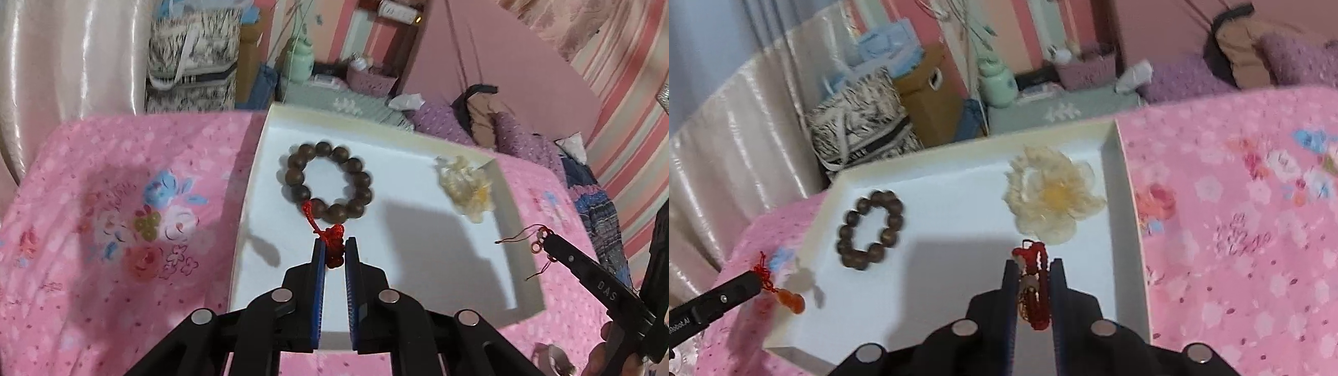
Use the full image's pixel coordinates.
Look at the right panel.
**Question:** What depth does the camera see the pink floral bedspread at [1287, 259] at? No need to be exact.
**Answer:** 16 centimeters

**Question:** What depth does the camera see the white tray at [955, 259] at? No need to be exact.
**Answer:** 25 centimeters

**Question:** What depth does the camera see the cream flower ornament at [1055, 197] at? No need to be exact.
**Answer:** 24 centimeters

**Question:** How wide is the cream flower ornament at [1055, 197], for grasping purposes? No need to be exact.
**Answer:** 7 centimeters

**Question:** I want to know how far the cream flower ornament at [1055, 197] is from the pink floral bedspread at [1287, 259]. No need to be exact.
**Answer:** 18 centimeters

